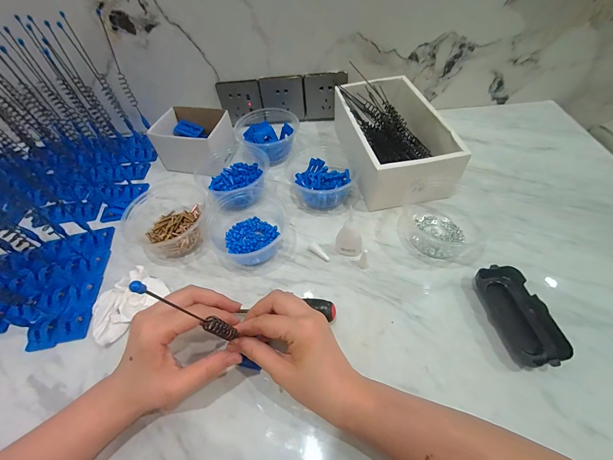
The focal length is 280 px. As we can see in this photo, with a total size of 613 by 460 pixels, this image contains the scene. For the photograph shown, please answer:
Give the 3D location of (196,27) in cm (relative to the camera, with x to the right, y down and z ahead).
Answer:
(-18.4, -33.8, 47.0)

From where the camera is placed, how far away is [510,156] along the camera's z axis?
1.604 ft

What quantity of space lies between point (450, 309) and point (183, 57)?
587mm

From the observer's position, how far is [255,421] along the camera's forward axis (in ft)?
0.961

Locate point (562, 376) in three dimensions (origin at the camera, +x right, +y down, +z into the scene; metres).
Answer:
(0.262, 0.150, 0.289)

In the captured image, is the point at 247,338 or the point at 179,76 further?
the point at 179,76

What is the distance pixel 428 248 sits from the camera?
388 millimetres

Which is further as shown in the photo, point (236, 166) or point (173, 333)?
point (236, 166)

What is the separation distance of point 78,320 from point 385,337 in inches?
15.15

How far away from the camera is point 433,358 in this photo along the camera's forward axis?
0.316 meters

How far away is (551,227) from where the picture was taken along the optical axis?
393 millimetres

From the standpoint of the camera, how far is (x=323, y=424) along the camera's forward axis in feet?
0.934

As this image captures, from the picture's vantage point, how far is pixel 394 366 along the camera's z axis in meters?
0.313

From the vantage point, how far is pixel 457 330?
0.331 meters

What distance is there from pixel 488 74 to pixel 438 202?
30.4 centimetres

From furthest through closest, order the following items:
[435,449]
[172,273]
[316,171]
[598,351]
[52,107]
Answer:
1. [52,107]
2. [316,171]
3. [172,273]
4. [598,351]
5. [435,449]

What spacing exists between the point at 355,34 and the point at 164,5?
1.024ft

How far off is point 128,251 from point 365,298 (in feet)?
1.175

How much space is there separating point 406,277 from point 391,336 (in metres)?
0.083

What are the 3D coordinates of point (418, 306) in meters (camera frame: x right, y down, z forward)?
(0.139, 0.096, 0.351)

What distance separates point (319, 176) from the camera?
1.520 feet

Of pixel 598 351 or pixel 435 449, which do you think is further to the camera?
pixel 598 351

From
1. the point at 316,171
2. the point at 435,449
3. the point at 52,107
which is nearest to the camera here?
the point at 435,449
